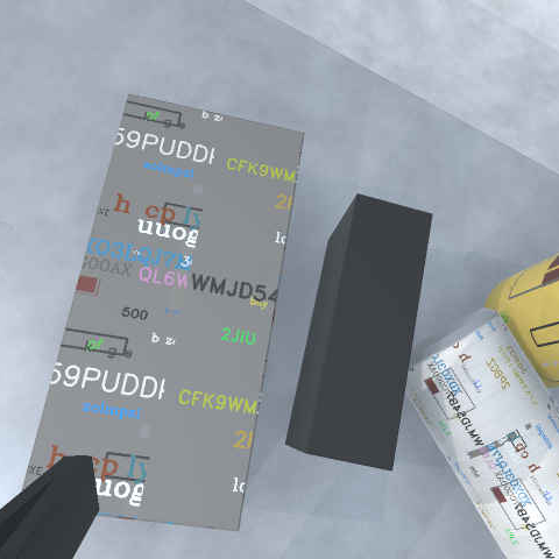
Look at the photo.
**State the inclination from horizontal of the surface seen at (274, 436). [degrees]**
0

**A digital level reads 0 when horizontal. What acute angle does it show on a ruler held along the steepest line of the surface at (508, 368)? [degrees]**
14

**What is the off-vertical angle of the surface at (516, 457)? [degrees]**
66

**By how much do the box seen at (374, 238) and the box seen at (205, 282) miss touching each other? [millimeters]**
22

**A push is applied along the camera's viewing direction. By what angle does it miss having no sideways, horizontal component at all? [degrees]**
15

